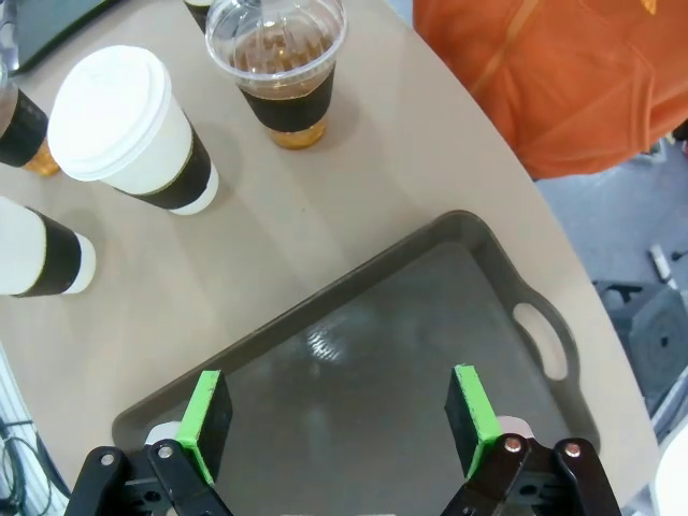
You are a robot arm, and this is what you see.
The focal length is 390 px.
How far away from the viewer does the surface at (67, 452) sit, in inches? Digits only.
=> 12.3
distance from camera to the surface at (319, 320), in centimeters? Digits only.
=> 32.8
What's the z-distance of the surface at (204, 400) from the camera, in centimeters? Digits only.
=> 11.2
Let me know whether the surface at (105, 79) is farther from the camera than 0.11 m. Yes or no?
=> Yes.
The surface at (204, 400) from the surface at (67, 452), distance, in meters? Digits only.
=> 0.363
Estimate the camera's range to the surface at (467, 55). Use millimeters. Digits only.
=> 389
